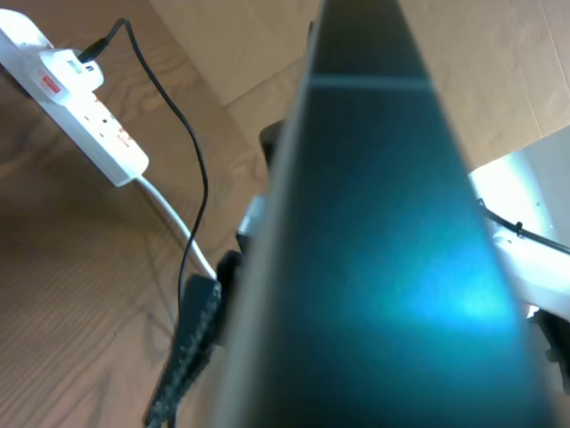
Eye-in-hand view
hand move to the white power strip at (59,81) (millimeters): 291 to the left, then 22 up, then 340 forward
